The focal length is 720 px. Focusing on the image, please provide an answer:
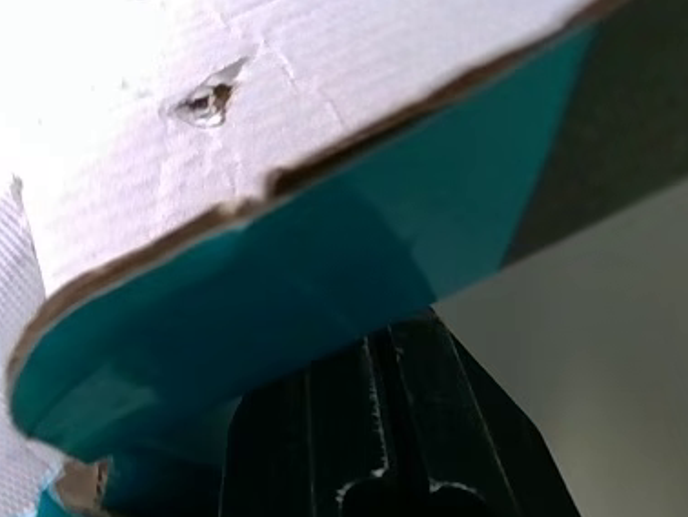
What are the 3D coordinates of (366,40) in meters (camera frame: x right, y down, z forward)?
(0.002, -0.020, 0.068)

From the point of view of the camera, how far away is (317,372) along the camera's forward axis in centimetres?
6.9

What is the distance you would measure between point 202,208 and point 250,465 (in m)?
0.023

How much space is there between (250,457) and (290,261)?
1.8 centimetres

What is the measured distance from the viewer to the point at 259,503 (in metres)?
0.061

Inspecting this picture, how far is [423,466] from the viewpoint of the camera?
0.207 feet

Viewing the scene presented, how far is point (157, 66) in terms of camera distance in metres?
0.074

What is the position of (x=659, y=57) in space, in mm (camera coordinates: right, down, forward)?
(30, -19, 70)

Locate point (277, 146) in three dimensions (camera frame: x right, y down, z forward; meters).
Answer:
(-0.006, -0.010, 0.063)

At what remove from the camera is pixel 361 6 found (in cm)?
7.2

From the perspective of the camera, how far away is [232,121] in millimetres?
65

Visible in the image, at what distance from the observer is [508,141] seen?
0.218 ft

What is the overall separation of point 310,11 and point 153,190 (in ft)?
0.083

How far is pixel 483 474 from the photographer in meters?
0.063

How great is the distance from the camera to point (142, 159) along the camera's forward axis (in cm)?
6.5

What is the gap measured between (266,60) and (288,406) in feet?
0.108

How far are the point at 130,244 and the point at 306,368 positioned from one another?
0.020 m

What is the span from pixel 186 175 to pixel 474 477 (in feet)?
0.119
